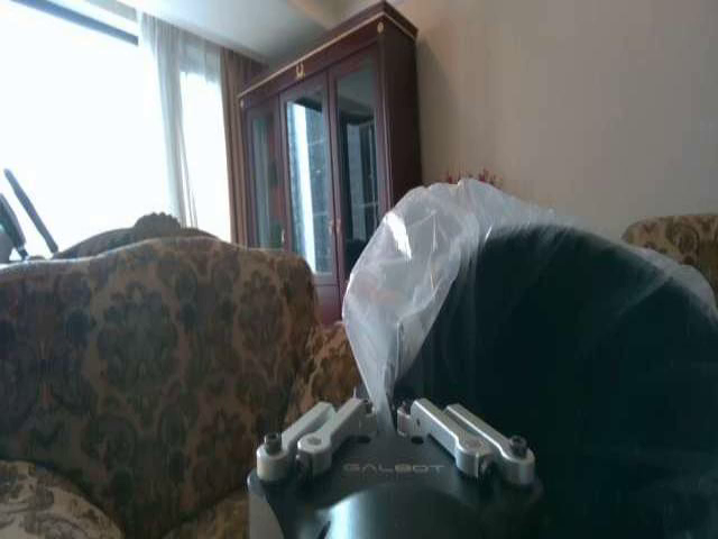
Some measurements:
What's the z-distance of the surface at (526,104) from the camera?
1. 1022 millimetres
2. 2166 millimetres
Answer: 2.
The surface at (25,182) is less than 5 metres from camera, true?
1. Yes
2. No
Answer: 1.
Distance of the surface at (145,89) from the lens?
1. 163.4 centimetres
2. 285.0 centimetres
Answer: 2.
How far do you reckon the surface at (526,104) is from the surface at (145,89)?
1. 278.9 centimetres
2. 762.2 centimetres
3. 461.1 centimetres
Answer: 1.
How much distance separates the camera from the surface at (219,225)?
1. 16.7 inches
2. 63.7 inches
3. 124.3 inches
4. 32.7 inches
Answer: 3.
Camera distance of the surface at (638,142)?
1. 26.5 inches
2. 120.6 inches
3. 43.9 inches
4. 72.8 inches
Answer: 4.
